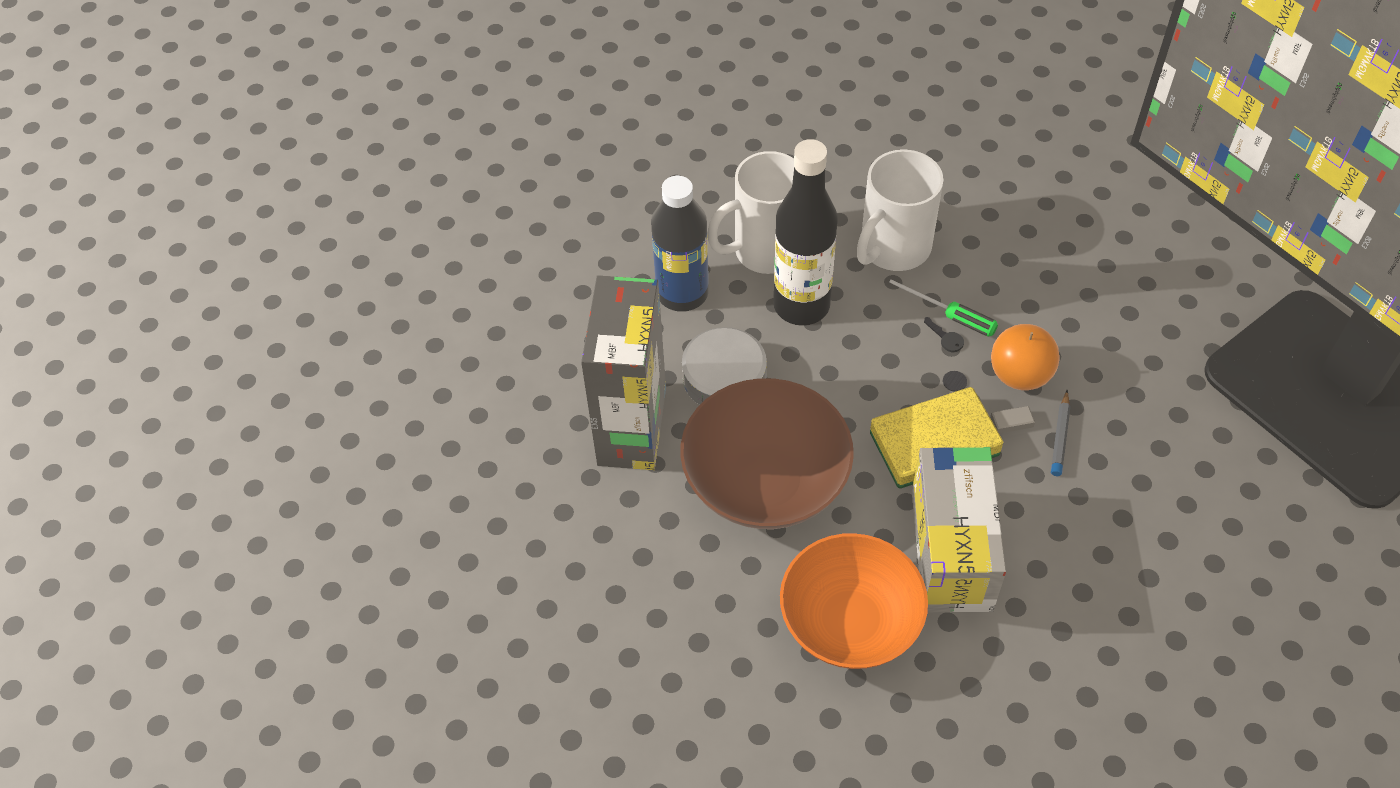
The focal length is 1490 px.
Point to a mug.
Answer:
[900,224]

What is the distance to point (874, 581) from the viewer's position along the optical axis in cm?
137.4

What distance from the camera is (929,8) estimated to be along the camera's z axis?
1.81 meters

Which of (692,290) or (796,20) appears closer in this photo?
(692,290)

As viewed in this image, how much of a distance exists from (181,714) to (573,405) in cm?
46.7

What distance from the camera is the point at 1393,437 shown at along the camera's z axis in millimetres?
1446

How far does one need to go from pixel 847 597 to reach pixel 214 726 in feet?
1.90

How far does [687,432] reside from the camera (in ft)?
4.64

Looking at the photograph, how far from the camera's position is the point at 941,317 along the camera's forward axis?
155.0 centimetres

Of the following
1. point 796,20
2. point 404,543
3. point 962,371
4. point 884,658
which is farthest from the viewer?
point 796,20

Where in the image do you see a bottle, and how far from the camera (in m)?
[680, 247], 1.473 m

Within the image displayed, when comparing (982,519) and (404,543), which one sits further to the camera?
(404,543)

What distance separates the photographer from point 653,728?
1309mm

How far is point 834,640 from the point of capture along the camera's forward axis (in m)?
1.35

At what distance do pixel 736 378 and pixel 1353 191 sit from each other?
587mm

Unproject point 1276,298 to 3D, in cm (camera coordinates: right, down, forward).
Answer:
(60.3, -10.0, 155.4)

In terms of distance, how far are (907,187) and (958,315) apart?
155mm

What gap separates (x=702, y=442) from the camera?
1.44 meters

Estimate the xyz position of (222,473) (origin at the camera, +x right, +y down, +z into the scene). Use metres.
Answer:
(-0.470, 0.078, 1.464)
